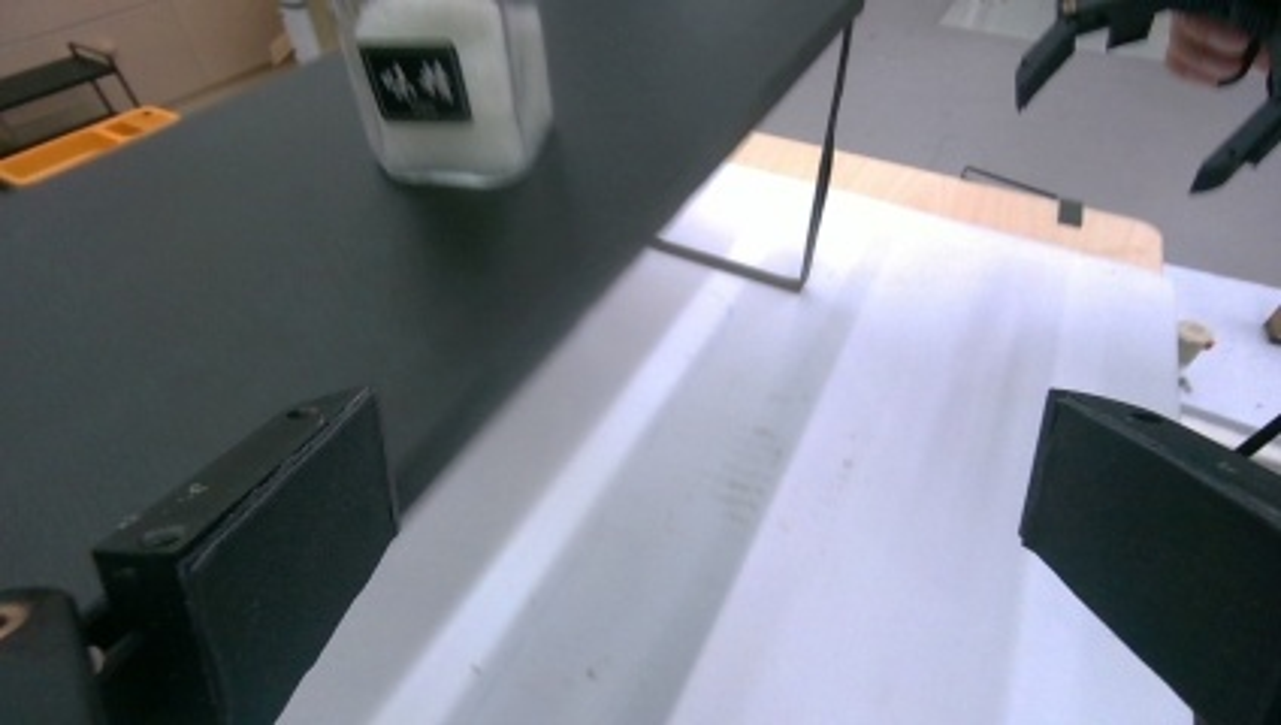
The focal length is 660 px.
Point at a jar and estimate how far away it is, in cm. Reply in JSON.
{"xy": [445, 55], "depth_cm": 18.6}
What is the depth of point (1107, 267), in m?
0.48
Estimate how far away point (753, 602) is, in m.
0.31
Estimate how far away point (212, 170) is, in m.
0.21
